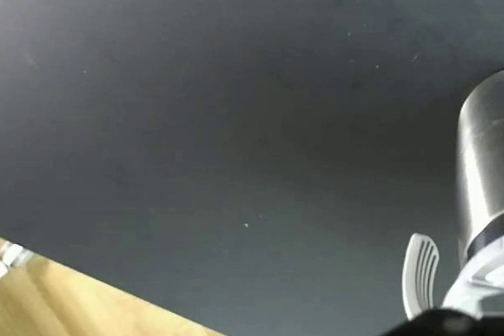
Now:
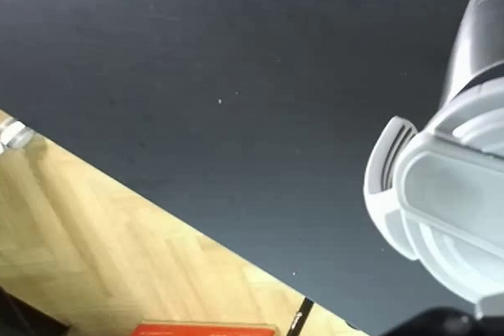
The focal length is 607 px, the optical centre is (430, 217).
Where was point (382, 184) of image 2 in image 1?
[419, 298]
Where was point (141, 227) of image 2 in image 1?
[147, 325]
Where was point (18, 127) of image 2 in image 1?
[18, 246]
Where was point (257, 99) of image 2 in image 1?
[279, 219]
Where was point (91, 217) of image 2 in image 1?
[97, 322]
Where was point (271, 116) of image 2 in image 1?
[292, 231]
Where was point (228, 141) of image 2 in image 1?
[256, 257]
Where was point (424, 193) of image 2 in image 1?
hidden
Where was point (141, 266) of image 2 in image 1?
out of view
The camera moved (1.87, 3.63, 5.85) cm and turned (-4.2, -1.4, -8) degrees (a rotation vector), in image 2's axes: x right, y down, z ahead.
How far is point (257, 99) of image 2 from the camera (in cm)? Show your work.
Same point in image 1: (279, 219)
Lens distortion: small
With the camera's turn undone = (279, 219) rotated by (4.2, 1.4, 8) degrees = (298, 155)
Shift in y = 155 - 99 = 56 px
Pixels from centre = 155 - 217 = -62 px
Depth = (focal length × move down - pixels from centre × move ahead) / shift = (607 × 3.63 - (-62) × 5.85) / 56 = (2203.41 - (-362.7)) / 56 = 2566.11 / 56 = 45.8 cm
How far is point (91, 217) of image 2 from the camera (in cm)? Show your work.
Same point in image 1: (97, 322)
Lens distortion: small
With the camera's turn undone = (97, 322) rotated by (4.2, 1.4, 8) degrees = (110, 231)
Shift in x = 110 - 91 = 19 px
Pixels from centre = 110 - 430 = -320 px
Depth = (focal length × move right - pixels from centre × move ahead) / shift = (607 × 1.87 - (-320) × 5.85) / 19 = (1135.09 - (-1872)) / 19 = 3007.09 / 19 = 158.3 cm
